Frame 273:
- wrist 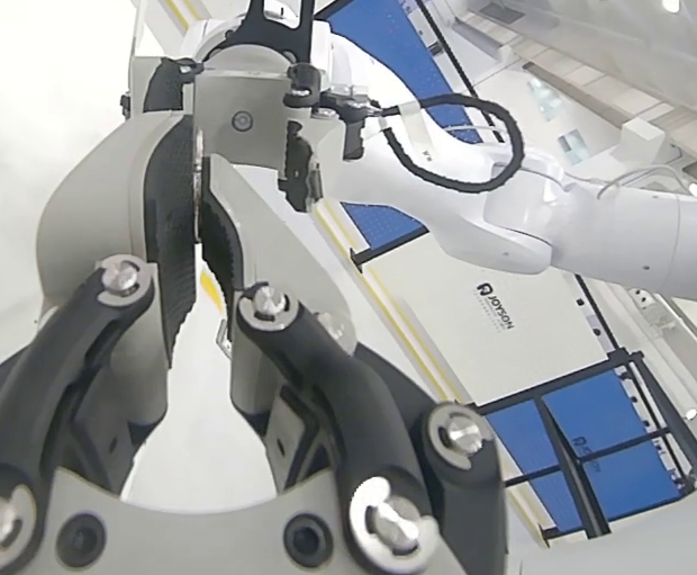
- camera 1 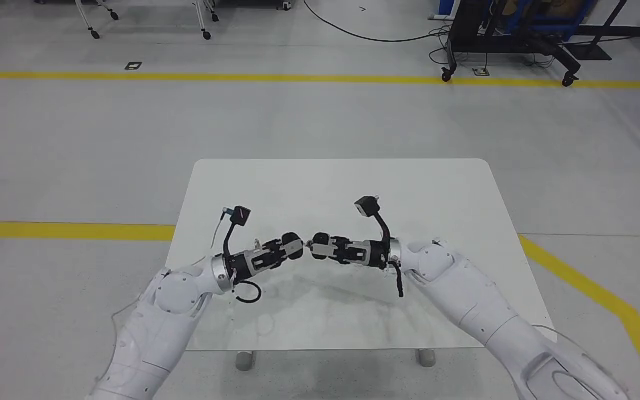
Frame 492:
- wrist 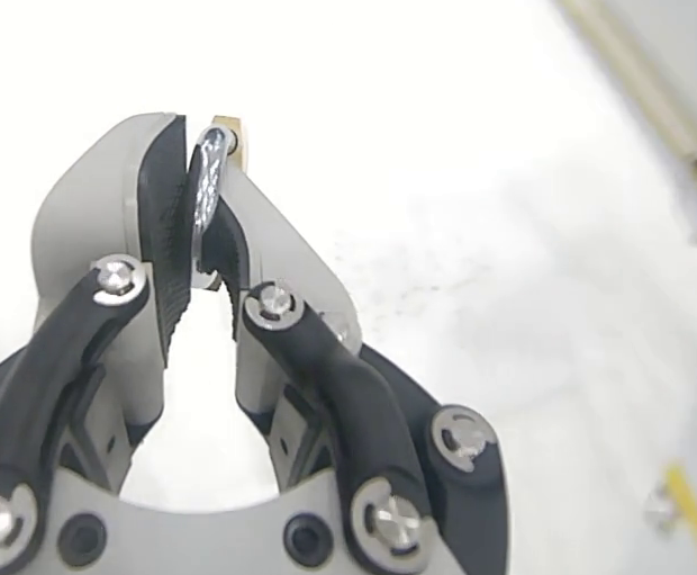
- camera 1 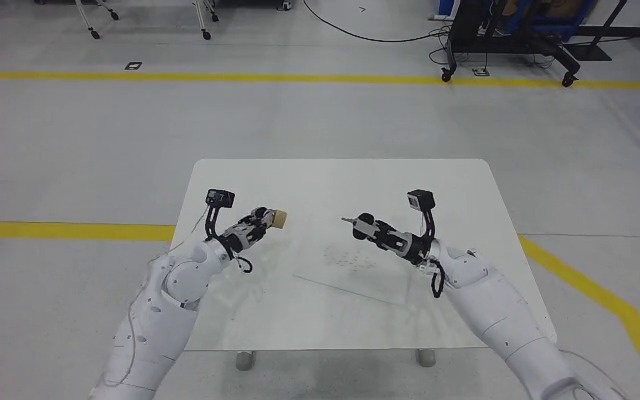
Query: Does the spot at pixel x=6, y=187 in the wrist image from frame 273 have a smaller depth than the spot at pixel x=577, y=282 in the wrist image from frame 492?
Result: Yes
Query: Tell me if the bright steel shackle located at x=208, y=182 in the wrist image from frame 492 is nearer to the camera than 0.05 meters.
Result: No
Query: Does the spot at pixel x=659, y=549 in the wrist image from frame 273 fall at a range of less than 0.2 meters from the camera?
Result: No
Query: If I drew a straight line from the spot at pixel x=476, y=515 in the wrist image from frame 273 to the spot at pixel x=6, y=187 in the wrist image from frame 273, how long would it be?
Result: About 0.334 meters
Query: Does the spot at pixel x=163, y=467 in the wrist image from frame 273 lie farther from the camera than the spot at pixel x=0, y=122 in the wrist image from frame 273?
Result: Yes
